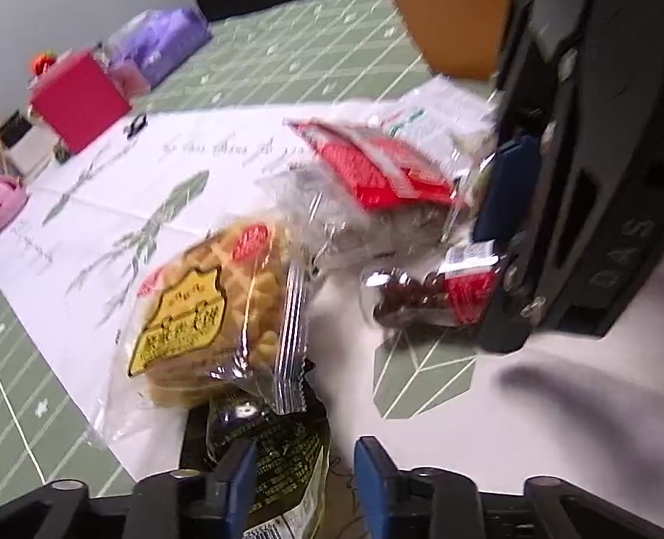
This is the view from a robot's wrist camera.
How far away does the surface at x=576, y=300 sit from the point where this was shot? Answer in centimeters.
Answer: Around 10.4 cm
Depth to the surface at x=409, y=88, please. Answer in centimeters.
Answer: Around 37.8 cm
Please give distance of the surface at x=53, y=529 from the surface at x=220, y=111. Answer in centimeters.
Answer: Around 51.2 cm
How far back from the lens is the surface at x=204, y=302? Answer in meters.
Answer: Around 0.217 m
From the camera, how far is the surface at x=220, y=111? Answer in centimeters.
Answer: Around 53.4 cm
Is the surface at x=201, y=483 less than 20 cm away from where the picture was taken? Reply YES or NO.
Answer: YES
